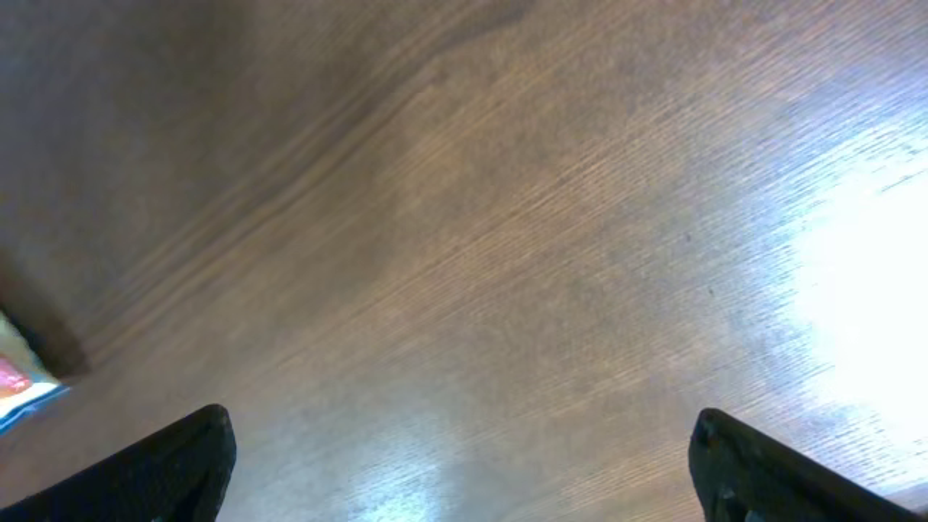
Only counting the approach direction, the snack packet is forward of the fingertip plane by 0.181 m.
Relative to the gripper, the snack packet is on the left.
